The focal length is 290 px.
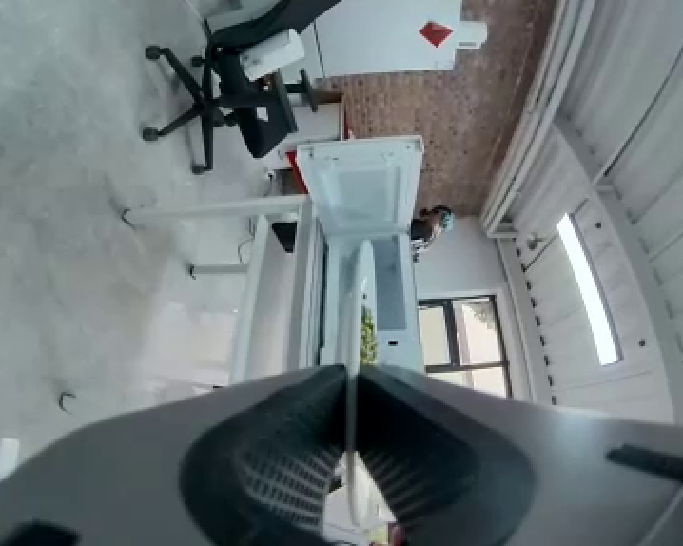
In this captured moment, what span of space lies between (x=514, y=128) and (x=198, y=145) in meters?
2.799

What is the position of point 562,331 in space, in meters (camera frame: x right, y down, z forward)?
(2.202, 0.666, 2.478)

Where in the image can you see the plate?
[351,312]

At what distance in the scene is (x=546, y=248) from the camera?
2.648 meters

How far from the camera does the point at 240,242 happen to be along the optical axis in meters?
1.769

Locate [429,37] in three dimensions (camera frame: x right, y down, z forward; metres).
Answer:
(0.480, -1.265, 1.192)

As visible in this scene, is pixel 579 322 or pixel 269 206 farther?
pixel 579 322

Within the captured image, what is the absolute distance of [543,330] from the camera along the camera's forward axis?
9.327 ft

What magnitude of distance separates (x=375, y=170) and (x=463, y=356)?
3.253 m

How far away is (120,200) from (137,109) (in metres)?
0.379

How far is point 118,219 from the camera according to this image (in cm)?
85.6

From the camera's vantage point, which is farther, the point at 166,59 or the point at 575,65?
the point at 575,65

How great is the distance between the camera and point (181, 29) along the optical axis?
1005 millimetres

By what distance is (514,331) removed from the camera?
306.0 cm

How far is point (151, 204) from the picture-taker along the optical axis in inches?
39.85

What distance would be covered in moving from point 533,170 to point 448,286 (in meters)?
1.688

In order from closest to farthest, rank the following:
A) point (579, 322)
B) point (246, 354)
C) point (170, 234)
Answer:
1. point (246, 354)
2. point (170, 234)
3. point (579, 322)

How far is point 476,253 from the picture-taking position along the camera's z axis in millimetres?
3495
